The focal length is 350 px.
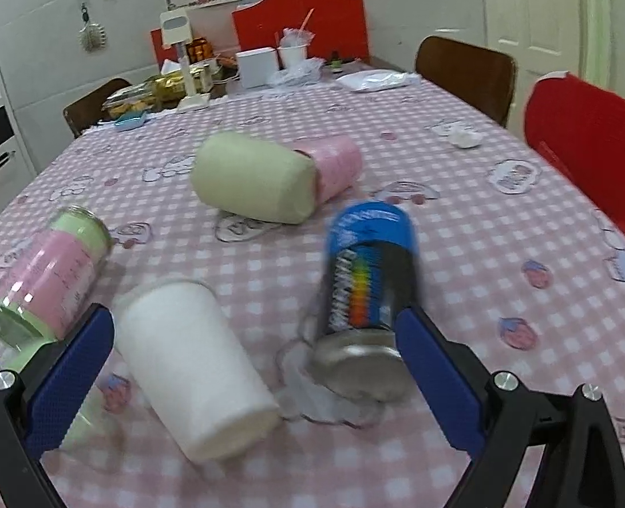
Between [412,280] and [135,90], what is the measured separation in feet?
2.884

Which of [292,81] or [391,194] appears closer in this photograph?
[391,194]

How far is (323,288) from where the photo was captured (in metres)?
0.201

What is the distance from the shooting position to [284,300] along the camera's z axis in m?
0.263

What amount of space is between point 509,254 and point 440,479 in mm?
196

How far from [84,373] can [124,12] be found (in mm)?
1354

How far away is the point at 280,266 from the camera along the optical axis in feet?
0.961

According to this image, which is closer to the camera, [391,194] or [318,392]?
[318,392]

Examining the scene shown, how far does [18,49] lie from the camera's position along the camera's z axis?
2.871 feet

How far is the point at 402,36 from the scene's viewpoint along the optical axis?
1127mm

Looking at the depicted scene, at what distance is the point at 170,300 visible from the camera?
177mm

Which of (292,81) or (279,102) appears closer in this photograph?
(279,102)

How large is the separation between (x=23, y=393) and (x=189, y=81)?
801 mm

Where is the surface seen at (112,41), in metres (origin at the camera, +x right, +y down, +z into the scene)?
(-0.716, -0.774, 0.973)

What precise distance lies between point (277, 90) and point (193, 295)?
26.44 inches

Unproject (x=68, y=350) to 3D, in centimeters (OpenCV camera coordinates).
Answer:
(-6.4, 2.9, 7.7)

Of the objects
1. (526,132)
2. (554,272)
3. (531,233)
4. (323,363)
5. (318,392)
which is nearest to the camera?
(323,363)

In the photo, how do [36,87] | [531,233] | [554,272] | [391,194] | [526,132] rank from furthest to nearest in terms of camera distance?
[36,87] > [526,132] > [391,194] > [531,233] > [554,272]

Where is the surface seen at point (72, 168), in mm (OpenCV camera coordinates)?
(-436, -148, 526)

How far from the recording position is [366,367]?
165 mm

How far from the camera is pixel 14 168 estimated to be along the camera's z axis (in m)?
1.085

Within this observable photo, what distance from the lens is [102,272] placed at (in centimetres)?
29.8

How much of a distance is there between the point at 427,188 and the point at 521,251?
129mm
